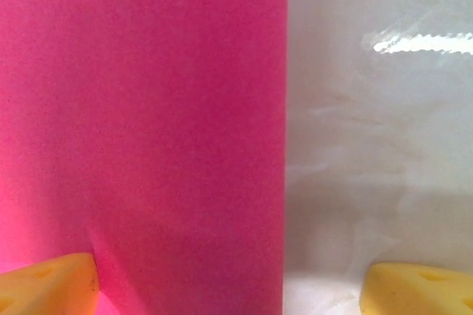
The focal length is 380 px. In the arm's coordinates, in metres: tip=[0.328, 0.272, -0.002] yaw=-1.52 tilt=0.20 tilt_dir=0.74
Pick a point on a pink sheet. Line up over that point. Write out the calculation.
Pink sheet: pixel (108, 30)
Going straight down, the gripper lands at: (237, 271)
Gap right in the picture ~ -0.022 m
Gap up in the picture ~ 0.059 m
Picture right, in the arm's axes = (cos(yaw), sin(yaw)) = (cos(-1.52), sin(-1.52)) = (0.051, -0.999)
Picture up, in the arm's axes = (-sin(yaw), cos(yaw)) = (0.999, 0.051)
Move = gap right * picture right + gap up * picture up = -0.022 * (0.051, -0.999) + 0.059 * (0.999, 0.051) = (0.058, 0.025) m
Target = tip + move = (0.328, 0.272) + (0.058, 0.025) = (0.386, 0.297) m
Length of the move = sqrt(0.058**2 + 0.025**2) = 0.063 m
Lined up already (within 0.02 m)? 0.063 >= 0.02, so no
